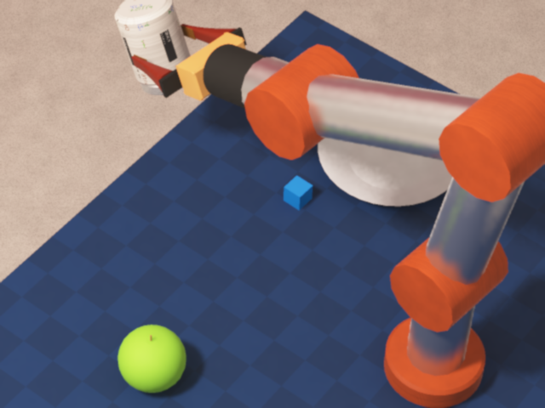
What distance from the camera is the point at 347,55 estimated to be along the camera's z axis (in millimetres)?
2409

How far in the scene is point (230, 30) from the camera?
80.74 inches

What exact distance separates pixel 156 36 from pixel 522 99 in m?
0.557

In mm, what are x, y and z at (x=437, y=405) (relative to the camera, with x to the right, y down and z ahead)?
(198, 243, 2017)

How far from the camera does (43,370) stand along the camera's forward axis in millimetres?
2046

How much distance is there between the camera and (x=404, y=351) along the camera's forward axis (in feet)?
6.675

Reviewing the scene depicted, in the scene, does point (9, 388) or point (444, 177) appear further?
point (444, 177)

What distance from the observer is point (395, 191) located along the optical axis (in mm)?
2237

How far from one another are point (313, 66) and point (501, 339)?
1.505 feet

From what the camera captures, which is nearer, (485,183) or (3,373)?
(485,183)

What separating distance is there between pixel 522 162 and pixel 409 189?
590 mm

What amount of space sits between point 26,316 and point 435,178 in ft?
1.884

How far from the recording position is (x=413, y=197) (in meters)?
2.219

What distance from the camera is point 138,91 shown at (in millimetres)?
3541

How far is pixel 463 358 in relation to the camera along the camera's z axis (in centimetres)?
202.1

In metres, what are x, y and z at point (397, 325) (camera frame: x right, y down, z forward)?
(0.156, 0.152, 2.103)

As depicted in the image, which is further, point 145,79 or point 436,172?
point 436,172
